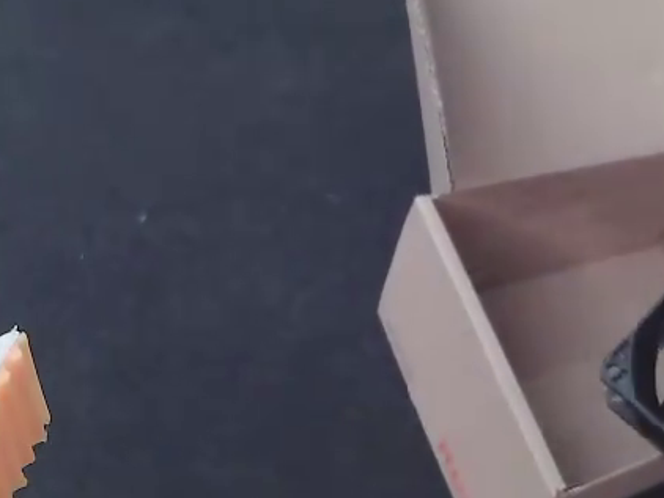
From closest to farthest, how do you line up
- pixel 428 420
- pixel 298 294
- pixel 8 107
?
1. pixel 428 420
2. pixel 298 294
3. pixel 8 107

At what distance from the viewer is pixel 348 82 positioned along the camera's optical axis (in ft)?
1.578

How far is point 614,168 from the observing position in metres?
0.356

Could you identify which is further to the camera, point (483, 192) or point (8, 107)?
point (8, 107)

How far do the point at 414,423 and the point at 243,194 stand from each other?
0.141 meters

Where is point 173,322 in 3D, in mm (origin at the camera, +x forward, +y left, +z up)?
(383, 71, -33)

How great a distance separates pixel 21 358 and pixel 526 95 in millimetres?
256

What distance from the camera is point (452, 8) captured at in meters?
0.318

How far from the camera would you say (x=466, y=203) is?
0.340 m

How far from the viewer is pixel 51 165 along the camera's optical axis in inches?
16.52

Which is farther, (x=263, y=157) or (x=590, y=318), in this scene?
(x=263, y=157)

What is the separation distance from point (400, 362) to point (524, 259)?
0.077 m

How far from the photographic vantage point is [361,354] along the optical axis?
38.9 cm

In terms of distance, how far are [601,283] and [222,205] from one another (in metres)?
0.195

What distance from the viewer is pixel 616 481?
0.292 metres

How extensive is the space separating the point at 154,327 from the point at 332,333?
0.080 metres

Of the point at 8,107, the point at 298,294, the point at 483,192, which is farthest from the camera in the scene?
the point at 8,107

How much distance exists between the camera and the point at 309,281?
1.329 feet

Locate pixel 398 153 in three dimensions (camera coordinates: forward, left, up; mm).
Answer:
(457, -35, 51)

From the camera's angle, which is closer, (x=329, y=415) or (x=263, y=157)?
(x=329, y=415)

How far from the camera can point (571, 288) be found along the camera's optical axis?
0.422 metres

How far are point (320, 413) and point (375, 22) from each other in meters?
0.256

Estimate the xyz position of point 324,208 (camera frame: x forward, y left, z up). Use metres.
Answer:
(0.430, 0.004, 0.020)
